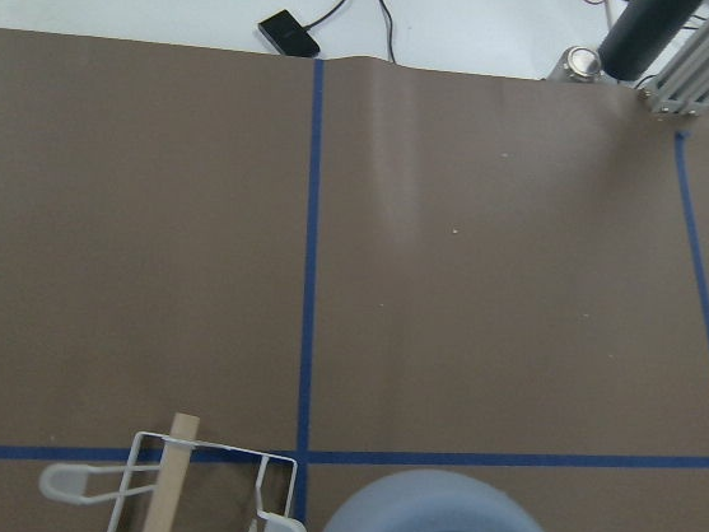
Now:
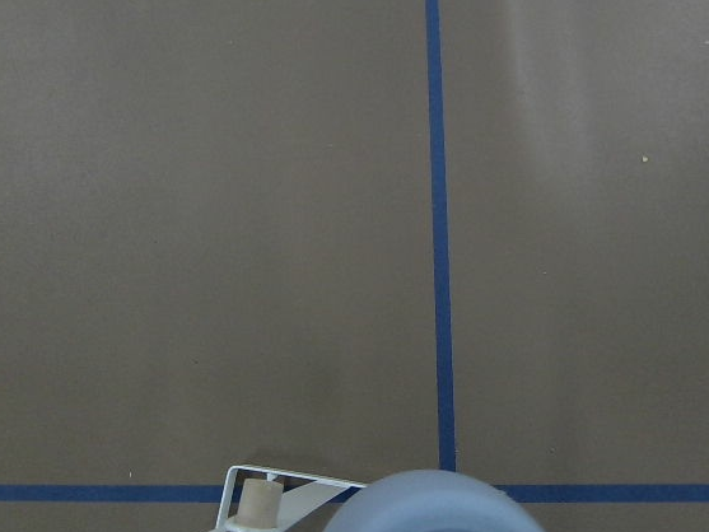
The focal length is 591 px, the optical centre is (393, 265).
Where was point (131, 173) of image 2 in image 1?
[65, 200]
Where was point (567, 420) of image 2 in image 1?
[387, 406]
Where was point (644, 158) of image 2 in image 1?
[455, 230]
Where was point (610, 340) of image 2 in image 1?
[421, 353]
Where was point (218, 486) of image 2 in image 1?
[125, 448]
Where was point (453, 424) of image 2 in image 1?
[308, 407]
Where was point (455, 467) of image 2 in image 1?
[308, 439]
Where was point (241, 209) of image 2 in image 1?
[157, 237]
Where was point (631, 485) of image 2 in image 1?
[426, 451]
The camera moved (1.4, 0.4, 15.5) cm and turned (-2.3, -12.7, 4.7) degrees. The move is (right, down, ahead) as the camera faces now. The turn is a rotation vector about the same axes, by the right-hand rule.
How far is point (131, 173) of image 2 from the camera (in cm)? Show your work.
Same point in image 1: (65, 200)
Lens distortion: small
With the camera's turn undone = (65, 200) rotated by (2.3, 12.7, -4.7) degrees = (214, 203)
Parallax in x = 214 - 131 = 83 px
Pixels from centre = 214 - 393 = -179 px
Depth = (focal length * move right - pixels from centre * move ahead) / parallax = (591 * 1.4 - (-179) * 15.5) / 83 = (827.4 - (-2774.5)) / 83 = 3601.9 / 83 = 43.4 cm
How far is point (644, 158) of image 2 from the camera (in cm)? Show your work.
Same point in image 1: (455, 230)
Lens distortion: small
With the camera's turn undone = (455, 230) rotated by (2.3, 12.7, -4.7) degrees = (589, 193)
Parallax in x = 589 - 644 = -55 px
Pixels from centre = 589 - 393 = 196 px
Depth = (focal length * move right - pixels from centre * move ahead) / parallax = (591 * 1.4 - 196 * 15.5) / (-55) = (827.4 - 3038) / (-55) = -2210.6 / (-55) = 40.2 cm
